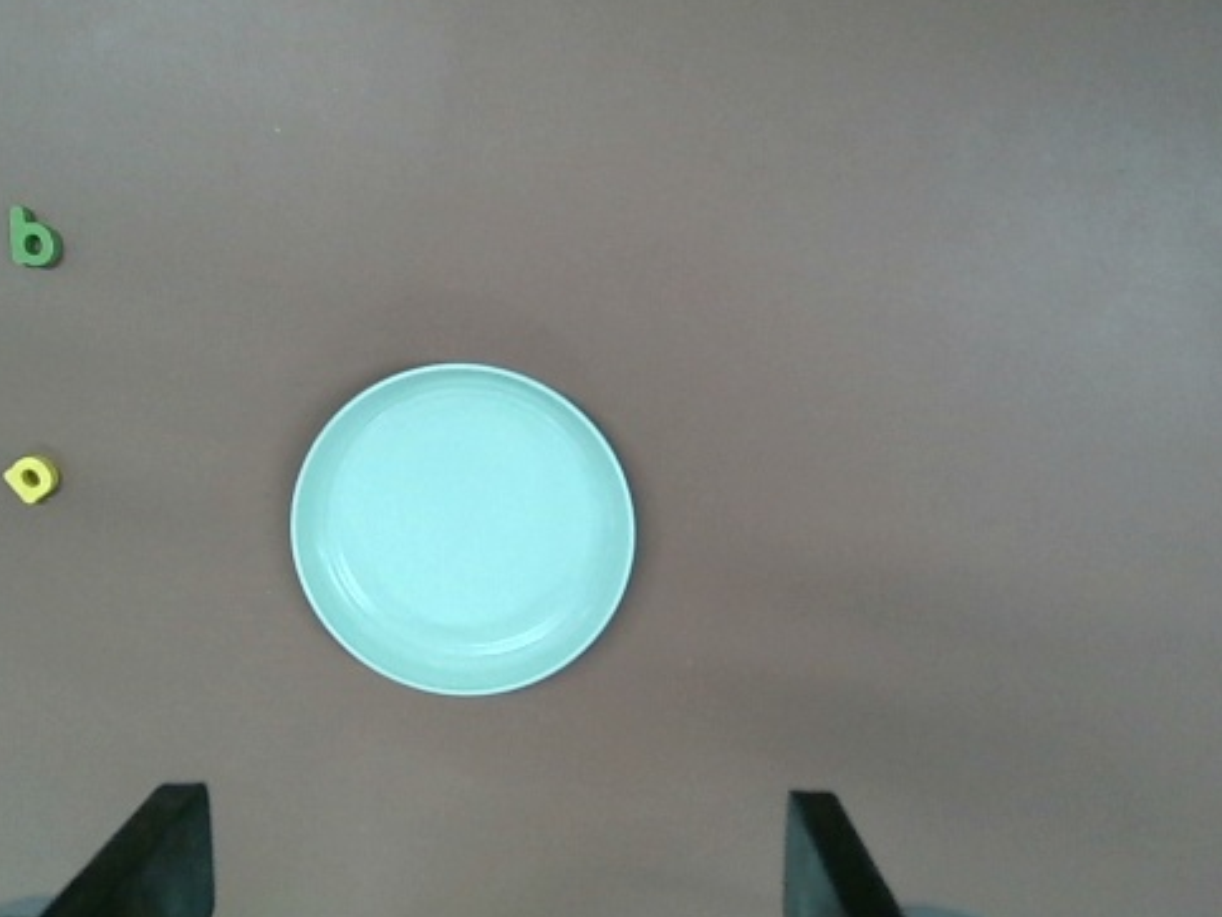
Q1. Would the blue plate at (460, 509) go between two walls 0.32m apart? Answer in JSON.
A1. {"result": true}

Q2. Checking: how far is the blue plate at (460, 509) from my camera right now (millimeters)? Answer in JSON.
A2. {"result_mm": 581}

